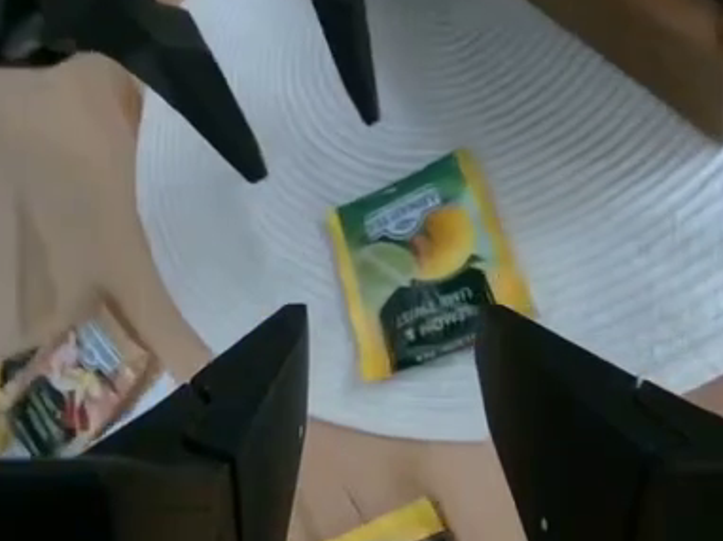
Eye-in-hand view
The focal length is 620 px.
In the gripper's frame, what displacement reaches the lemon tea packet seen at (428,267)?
Right 2.0 cm, down 4.1 cm, forward 11.4 cm.
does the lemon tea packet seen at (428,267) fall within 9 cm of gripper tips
Nope.
